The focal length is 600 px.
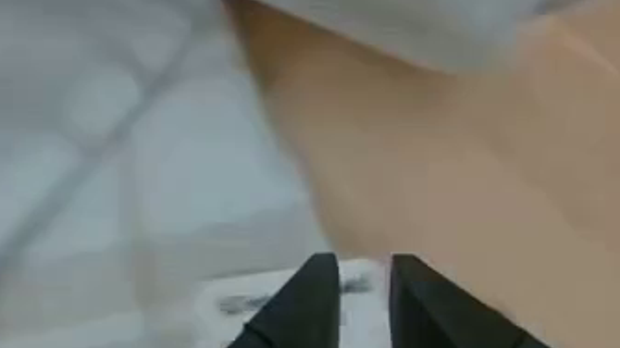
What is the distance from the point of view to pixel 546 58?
0.184 metres

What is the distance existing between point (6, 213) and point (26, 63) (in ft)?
0.136

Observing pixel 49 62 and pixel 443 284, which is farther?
pixel 49 62

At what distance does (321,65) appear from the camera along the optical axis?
181 mm

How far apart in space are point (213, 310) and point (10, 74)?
3.36 inches

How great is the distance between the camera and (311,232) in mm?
168

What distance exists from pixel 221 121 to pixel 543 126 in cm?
9.6

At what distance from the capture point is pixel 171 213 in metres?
0.163

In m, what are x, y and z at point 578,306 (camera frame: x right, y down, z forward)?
(0.076, 0.038, 0.170)

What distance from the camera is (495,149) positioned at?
17.8 cm

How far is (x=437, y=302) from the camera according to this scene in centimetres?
8.4

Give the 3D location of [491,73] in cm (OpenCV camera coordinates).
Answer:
(5.5, -3.1, 18.2)

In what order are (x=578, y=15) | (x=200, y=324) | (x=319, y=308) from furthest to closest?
(x=578, y=15)
(x=200, y=324)
(x=319, y=308)

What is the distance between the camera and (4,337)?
0.513ft

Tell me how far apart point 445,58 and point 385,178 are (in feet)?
0.124

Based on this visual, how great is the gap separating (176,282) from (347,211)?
51 millimetres

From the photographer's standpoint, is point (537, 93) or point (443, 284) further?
point (537, 93)

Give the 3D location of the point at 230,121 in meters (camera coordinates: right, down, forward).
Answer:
(-0.022, -0.015, 0.167)

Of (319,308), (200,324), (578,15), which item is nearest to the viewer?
(319,308)

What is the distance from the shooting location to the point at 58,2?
0.167 metres

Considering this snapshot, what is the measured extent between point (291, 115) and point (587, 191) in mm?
90

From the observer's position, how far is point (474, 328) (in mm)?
76
